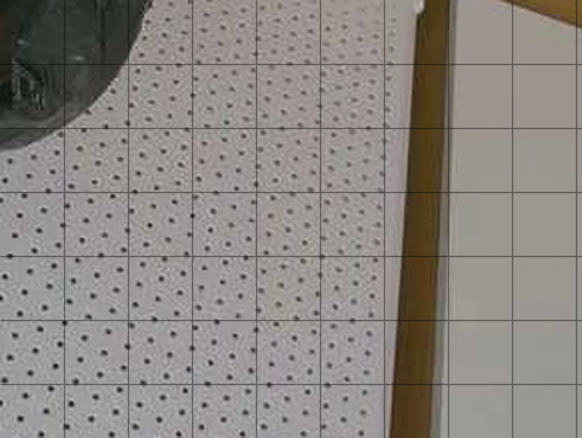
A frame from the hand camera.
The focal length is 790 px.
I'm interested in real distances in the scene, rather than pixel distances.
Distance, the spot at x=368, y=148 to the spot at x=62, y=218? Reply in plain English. Looks like 30.6 centimeters.
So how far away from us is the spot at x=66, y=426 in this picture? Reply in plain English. The camera is 60.3 centimeters from the spot at x=66, y=426.
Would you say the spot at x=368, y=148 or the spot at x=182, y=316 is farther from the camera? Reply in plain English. The spot at x=368, y=148 is the farther one.
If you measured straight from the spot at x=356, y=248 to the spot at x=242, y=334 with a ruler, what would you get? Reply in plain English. Best guess: 14.0 centimeters.
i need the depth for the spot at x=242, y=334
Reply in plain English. It's 68.0 centimeters away.
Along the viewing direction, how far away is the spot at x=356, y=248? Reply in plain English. About 74.7 centimeters.
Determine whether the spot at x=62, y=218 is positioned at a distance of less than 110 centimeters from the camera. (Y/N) Y
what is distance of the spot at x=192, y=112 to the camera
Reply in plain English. Around 69.8 centimeters.
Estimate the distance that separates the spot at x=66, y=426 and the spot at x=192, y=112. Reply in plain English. approx 28.4 centimeters
